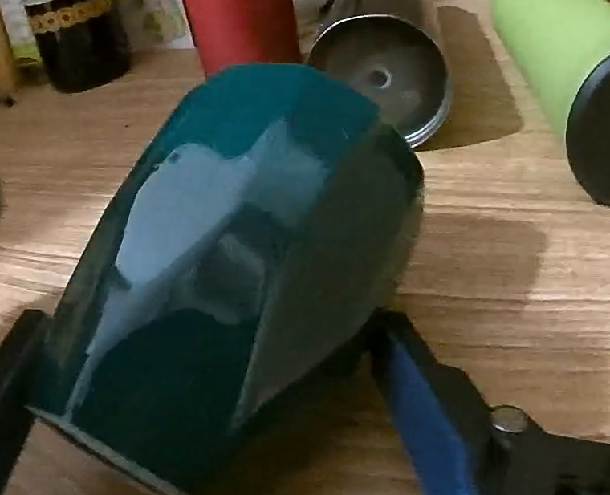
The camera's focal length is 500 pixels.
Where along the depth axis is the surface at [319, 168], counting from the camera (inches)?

About 3.5 in.

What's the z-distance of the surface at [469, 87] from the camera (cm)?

About 25.8 cm.

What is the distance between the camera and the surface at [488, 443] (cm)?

About 7.8 cm.

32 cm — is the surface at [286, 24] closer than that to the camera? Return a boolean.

True

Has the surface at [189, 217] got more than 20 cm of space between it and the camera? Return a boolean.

False

